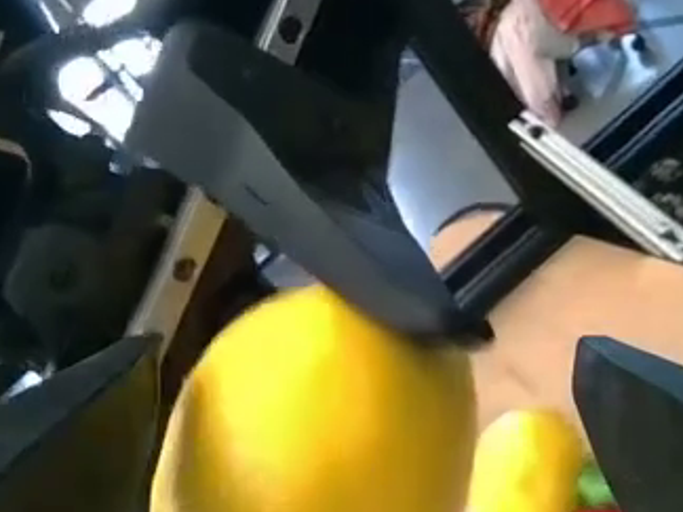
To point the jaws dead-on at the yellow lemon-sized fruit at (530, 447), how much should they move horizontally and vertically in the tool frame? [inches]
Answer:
Right: 3.7in, then down: 5.8in.
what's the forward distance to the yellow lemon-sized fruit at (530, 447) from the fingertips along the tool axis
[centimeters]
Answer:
18.5cm.
